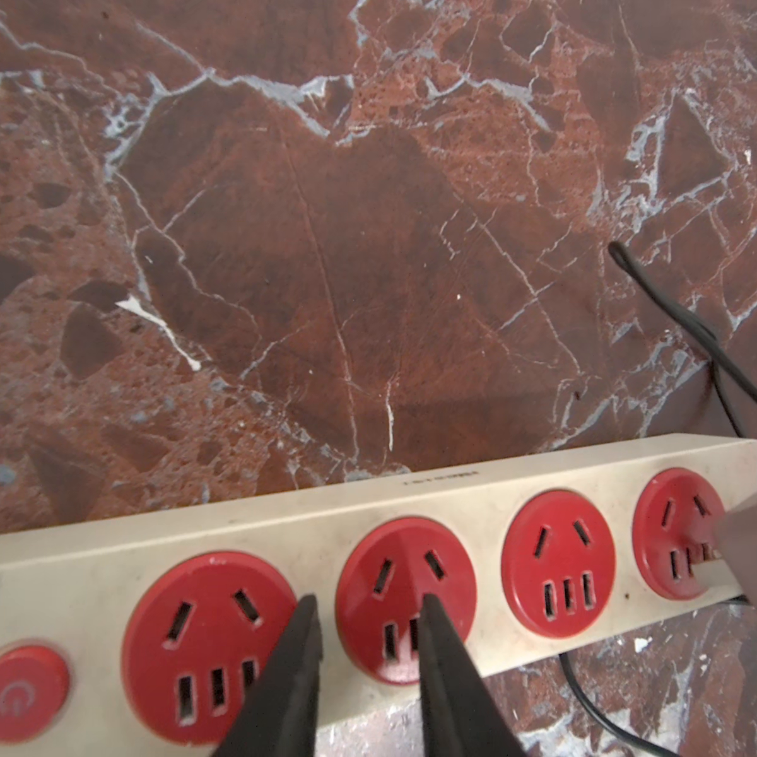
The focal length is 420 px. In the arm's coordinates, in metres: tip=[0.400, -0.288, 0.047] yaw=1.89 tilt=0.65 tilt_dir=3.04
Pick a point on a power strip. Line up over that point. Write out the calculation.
Power strip: at (287, 523)
Going straight down, the gripper lands at: (360, 609)
Error right in the image ≈ -0.017 m
Error up in the image ≈ 0.019 m
Image right, in the arm's axes = (cos(yaw), sin(yaw)) = (cos(1.89), sin(1.89)) = (-0.314, 0.949)
Image up, in the arm's axes = (-sin(yaw), cos(yaw)) = (-0.949, -0.314)
Move = error right · image right + error up · image up = -0.017 · (-0.314, 0.949) + 0.019 · (-0.949, -0.314) = (-0.013, -0.022) m
Goal = tip + move = (0.400, -0.288) + (-0.013, -0.022) = (0.387, -0.310) m
Distance to move = √((-0.013)² + (-0.022)²) = 0.026 m
Lined up to begin with (within 0.02 m)? 0.026 ≥ 0.02, so no
